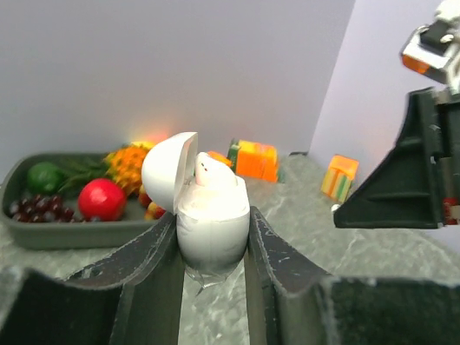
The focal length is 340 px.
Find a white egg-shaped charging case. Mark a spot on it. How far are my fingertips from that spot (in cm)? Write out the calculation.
Where the fingertips would meet: at (217, 212), depth ≈ 14.9 cm
White egg-shaped charging case: at (189, 182), depth ≈ 12.7 cm
Ahead = object depth - fingertip depth = 12.7 - 14.9 = -2.2 cm
Right of the fingertips ≈ -1.0 cm
Down from the fingertips ≈ -1.3 cm
Straight-line distance = √(ahead² + right² + down²) = √((-2.2)² + (-1.0)² + (-1.3)²) = 2.7 cm
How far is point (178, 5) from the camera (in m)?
0.70
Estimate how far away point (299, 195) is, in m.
0.85
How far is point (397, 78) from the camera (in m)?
0.85
